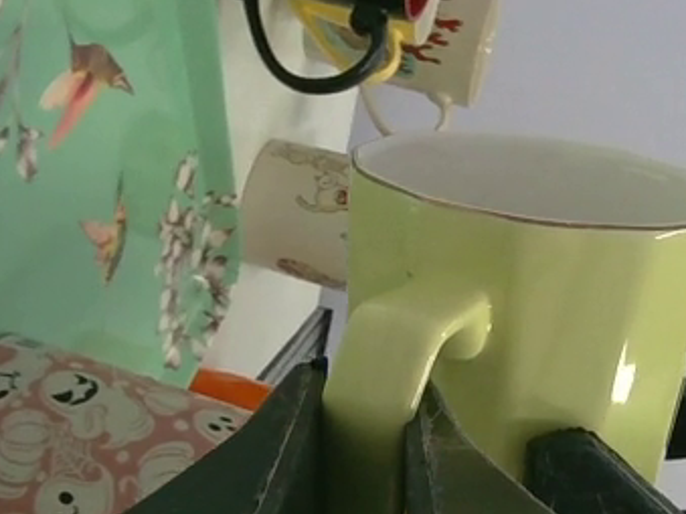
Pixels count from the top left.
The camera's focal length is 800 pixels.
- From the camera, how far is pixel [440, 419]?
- The distance from the camera to pixel [440, 419] is 11.3 cm.
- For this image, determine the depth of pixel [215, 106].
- Seen from the camera, pixel [215, 106] lies at a depth of 46.0 cm.
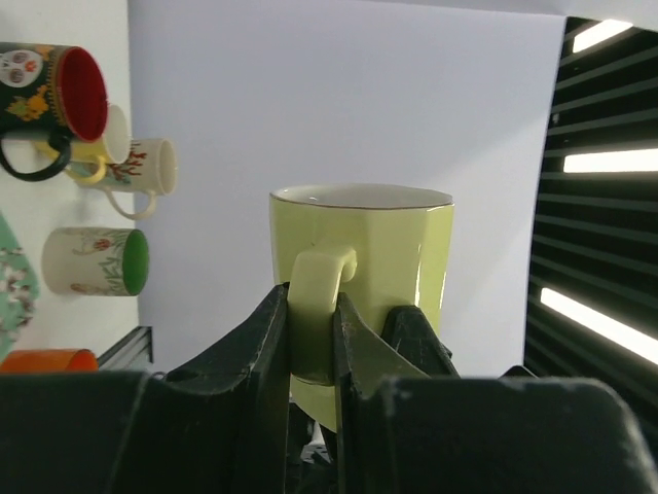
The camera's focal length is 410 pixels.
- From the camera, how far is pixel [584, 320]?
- The distance from the camera to pixel [584, 320] is 241.9 cm.
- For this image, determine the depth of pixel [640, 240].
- Seen from the camera, pixel [640, 240] lies at a depth of 205.8 cm.
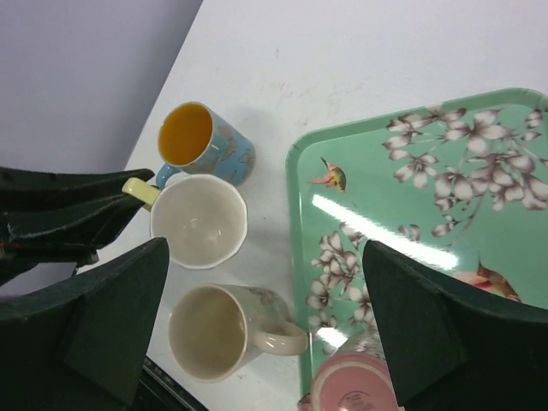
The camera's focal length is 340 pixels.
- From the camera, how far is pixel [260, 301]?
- The distance from the camera to pixel [260, 301] is 37.0 cm.
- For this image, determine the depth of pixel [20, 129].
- Seen from the camera, pixel [20, 129] lies at a depth of 48.3 cm.
